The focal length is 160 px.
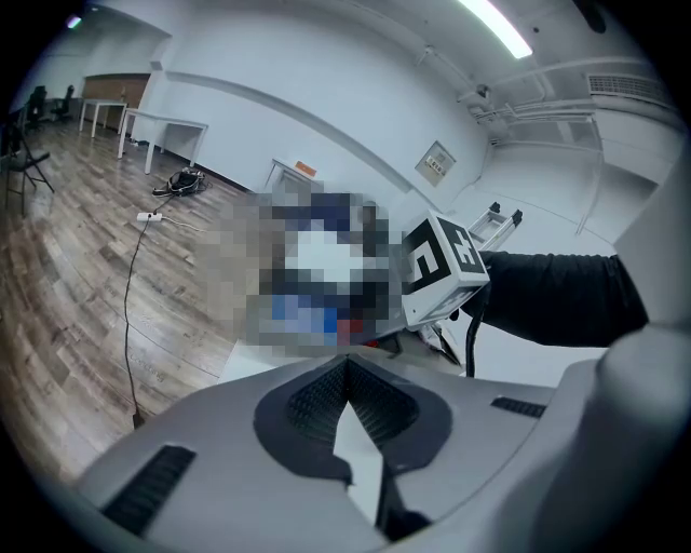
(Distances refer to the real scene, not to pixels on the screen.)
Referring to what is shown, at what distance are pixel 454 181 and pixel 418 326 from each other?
299.0 cm

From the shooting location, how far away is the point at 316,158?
203.1cm

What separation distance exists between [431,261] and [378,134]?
2571 mm

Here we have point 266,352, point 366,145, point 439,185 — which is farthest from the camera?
point 439,185

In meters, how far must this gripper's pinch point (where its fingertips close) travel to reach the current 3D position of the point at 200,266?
1.38

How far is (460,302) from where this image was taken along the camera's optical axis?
0.14m

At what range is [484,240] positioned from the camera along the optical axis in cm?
145.2

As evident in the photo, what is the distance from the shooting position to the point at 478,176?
199.7 centimetres

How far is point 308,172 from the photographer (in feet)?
6.18

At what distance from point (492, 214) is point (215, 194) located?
3.52 m

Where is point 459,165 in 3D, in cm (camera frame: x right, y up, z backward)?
(177.7, 172.5, -196.9)

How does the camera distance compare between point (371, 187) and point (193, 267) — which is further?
point (371, 187)

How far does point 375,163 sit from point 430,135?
93.4 centimetres

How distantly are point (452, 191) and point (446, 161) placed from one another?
1.629ft

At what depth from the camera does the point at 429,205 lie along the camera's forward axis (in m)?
2.36

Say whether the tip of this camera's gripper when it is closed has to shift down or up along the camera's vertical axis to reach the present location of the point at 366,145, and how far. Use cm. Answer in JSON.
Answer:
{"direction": "up", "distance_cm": 184.3}

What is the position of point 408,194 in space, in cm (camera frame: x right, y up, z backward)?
(97.0, 125.3, -229.6)

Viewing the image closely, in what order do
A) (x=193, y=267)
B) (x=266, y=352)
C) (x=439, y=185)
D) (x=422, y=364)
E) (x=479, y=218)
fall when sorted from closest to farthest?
1. (x=266, y=352)
2. (x=422, y=364)
3. (x=193, y=267)
4. (x=479, y=218)
5. (x=439, y=185)

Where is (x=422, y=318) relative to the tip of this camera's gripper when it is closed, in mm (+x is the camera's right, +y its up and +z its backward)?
(59, 16, -23)

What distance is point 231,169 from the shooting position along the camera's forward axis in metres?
2.01

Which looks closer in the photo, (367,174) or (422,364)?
(422,364)

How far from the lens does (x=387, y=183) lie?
2245 millimetres

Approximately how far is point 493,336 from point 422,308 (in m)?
1.75

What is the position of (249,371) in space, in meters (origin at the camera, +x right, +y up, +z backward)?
(-0.103, -0.103, -0.145)

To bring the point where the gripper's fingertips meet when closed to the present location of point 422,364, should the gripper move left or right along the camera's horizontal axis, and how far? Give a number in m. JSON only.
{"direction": "right", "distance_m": 0.113}

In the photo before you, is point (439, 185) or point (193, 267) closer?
point (193, 267)

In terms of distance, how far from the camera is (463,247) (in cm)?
12.1
